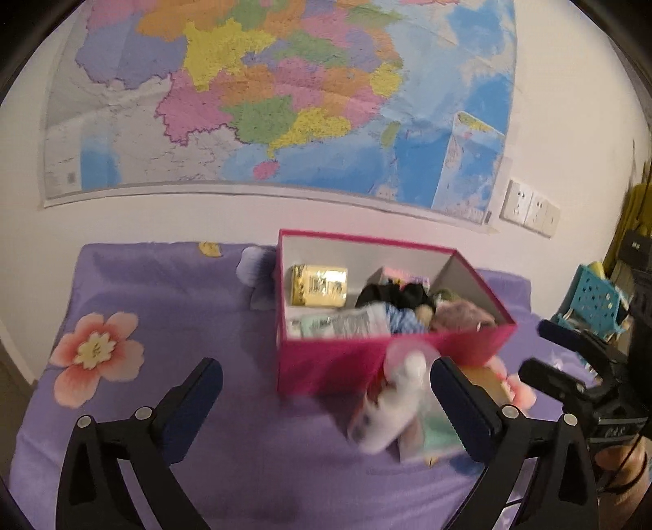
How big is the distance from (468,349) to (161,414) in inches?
12.44

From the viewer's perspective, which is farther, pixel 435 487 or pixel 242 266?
pixel 242 266

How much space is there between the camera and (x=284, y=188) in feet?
1.134

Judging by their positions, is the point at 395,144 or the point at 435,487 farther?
the point at 395,144

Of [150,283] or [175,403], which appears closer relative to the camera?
[175,403]

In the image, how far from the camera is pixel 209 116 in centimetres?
25.7

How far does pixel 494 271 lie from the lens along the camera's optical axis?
19.81 inches

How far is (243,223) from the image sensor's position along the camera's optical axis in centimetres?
36.7

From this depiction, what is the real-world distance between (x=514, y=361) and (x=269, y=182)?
1.661 ft

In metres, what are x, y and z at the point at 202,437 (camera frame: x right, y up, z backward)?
(-0.123, -0.148, -0.192)

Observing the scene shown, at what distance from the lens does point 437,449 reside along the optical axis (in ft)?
0.641

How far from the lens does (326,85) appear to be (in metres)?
0.260

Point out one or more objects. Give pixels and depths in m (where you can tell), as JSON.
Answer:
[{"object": "blue plastic basket", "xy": [595, 298]}, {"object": "large map", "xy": [265, 102], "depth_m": 0.263}, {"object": "white pack", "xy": [346, 322], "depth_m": 0.309}, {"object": "blurred white plush toy", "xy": [391, 412], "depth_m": 0.185}, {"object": "pinkish plush", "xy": [461, 316], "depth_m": 0.287}, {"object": "pink box", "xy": [338, 367], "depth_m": 0.237}]

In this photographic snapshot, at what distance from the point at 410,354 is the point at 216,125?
0.358 meters

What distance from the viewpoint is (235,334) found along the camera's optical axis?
309 mm

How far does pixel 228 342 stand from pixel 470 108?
51.7 cm

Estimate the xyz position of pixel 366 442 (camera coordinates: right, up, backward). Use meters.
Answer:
(0.038, -0.154, -0.212)

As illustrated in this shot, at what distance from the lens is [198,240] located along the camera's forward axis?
0.366 m
